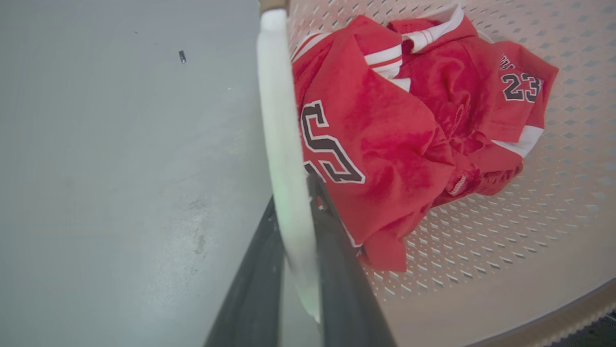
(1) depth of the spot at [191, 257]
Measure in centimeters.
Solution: 22.7 centimeters
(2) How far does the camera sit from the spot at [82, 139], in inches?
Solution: 8.5 inches
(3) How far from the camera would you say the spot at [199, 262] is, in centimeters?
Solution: 22.9 centimeters
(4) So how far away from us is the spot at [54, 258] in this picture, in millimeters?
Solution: 218 millimeters
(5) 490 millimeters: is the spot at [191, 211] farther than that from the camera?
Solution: no
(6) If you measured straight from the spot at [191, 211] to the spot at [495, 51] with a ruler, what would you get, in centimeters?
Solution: 33.9 centimeters
